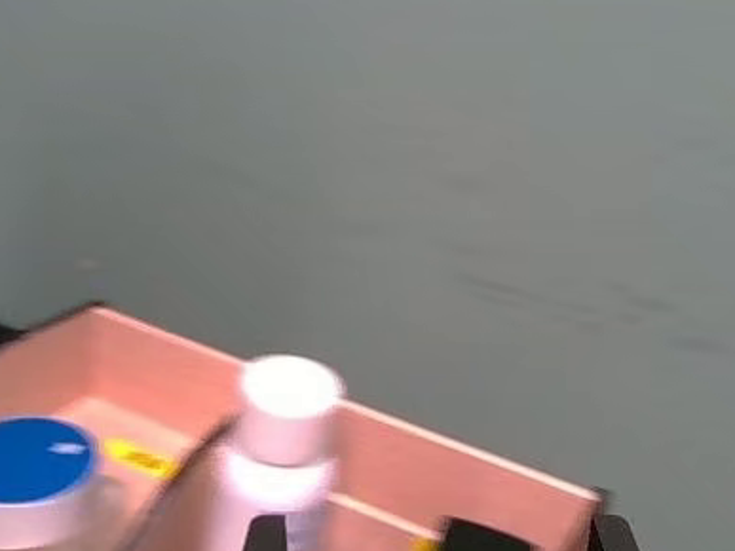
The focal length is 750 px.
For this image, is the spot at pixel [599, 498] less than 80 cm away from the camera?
yes
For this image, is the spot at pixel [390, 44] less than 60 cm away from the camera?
yes
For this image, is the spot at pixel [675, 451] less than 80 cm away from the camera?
yes
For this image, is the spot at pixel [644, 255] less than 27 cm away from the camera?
no
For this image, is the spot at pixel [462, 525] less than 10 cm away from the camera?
no
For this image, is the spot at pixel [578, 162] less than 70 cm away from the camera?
yes
